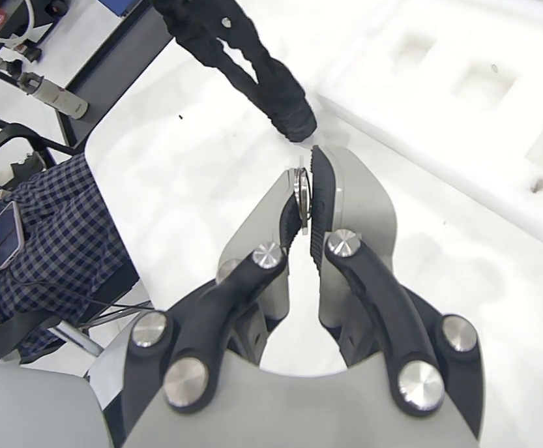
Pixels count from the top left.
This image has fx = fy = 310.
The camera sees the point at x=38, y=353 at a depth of 79.4 cm.
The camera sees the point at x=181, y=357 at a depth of 7.0 cm.
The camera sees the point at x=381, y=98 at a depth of 32.4 cm.
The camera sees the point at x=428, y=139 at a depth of 29.4 cm.
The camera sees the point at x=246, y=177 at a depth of 44.0 cm.
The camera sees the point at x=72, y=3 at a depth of 248.8 cm.
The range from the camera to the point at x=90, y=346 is 82.4 cm.
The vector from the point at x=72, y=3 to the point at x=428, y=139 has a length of 337.4 cm.
